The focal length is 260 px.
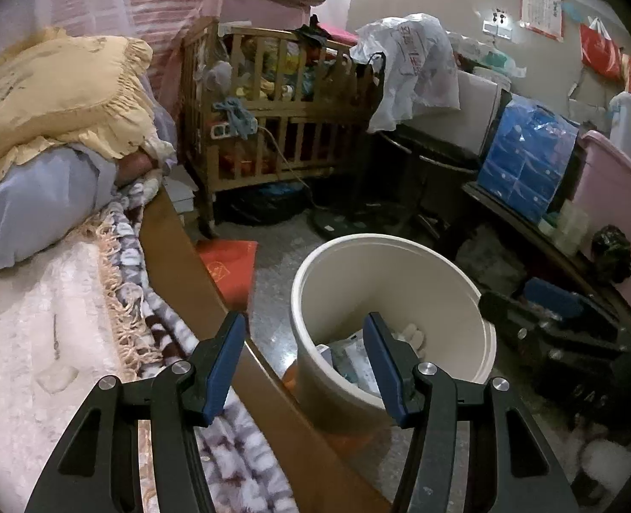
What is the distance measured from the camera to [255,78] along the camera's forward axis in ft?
2.466

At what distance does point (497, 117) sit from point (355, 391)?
43.89 inches

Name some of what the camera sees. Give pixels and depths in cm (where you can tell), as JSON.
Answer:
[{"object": "red box", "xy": [228, 266], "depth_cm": 77.7}, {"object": "bucket", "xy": [393, 243], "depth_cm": 39.5}, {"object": "yellow pillow", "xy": [51, 99]}]

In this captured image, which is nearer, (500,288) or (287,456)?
(287,456)

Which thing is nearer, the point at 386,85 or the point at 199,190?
the point at 386,85

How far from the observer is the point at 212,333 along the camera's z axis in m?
0.226

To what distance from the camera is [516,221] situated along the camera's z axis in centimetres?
65.2

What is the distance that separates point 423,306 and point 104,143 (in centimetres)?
55.4

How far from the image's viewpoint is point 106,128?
0.830ft

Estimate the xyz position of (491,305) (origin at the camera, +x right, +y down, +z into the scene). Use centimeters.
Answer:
(10.3, 2.8, 12.8)

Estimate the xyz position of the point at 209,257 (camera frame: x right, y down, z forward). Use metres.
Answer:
(-0.334, 0.004, 0.790)

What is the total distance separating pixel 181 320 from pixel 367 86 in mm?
1233

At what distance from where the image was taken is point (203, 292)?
0.262 metres

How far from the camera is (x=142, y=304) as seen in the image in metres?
0.219

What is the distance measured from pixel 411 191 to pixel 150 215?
1.180m

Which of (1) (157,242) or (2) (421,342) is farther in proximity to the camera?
(2) (421,342)

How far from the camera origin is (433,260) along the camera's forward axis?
1.244 ft

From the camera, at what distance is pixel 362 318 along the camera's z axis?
0.488 metres
